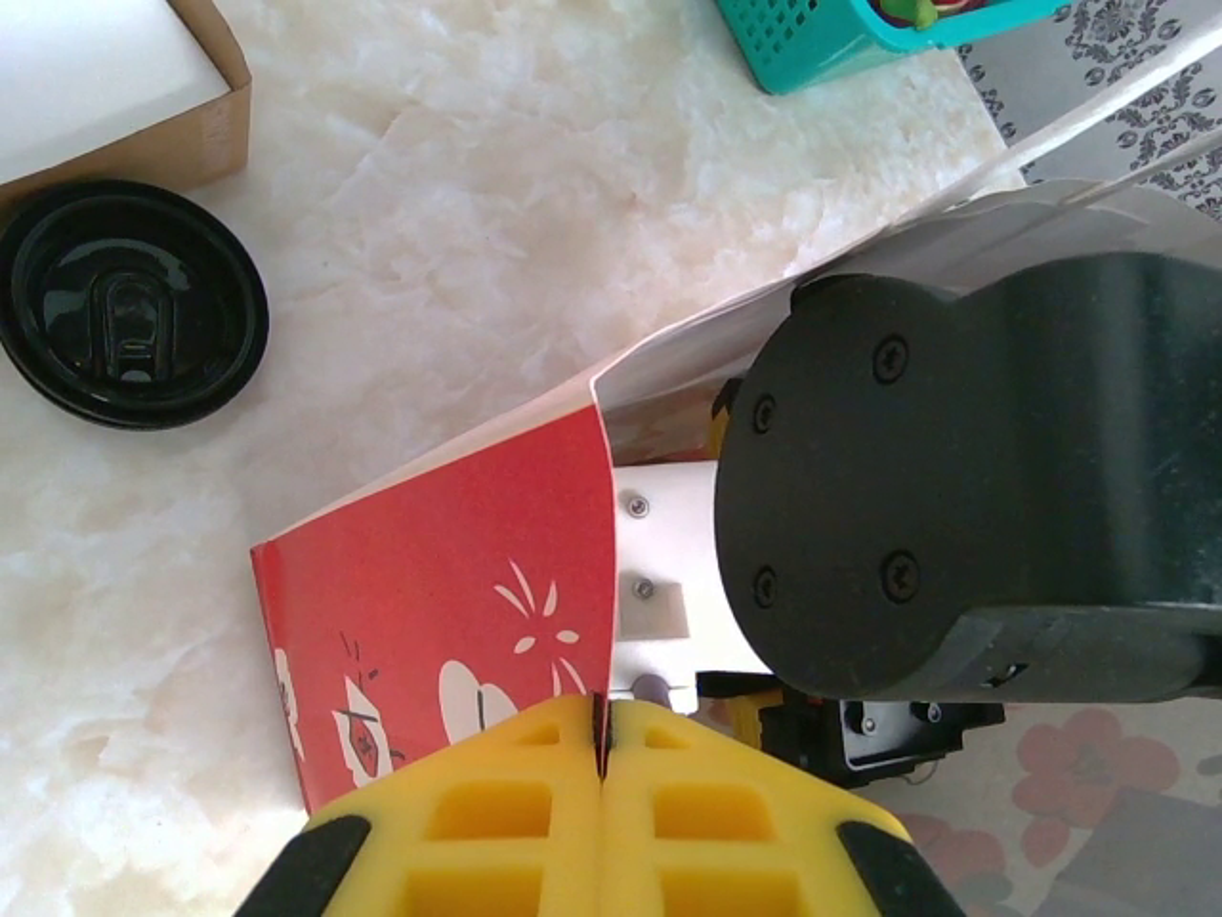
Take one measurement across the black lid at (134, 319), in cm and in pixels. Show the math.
Actual span ≈ 9.1 cm
Endpoints: (134, 184), (134, 428)
Span in the image = 428 − 184 = 244 px
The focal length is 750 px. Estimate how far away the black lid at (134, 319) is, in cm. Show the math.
Distance = focal length × actual span / span in the image = 750 × 9.1 / 244 = 28.0 cm
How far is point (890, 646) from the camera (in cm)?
8.8
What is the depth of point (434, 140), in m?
0.38
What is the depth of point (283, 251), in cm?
33.9
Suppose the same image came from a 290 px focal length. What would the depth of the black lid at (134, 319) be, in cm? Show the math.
Distance = focal length × actual span / span in the image = 290 × 9.1 / 244 = 10.8 cm
